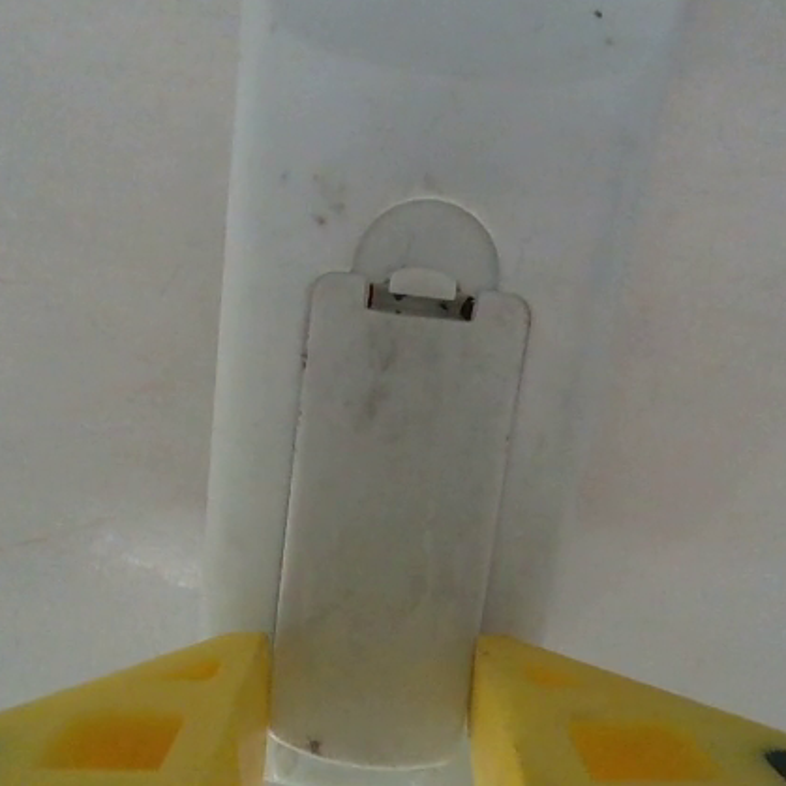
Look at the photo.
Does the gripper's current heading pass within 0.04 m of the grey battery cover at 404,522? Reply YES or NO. YES
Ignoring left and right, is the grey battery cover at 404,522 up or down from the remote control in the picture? down
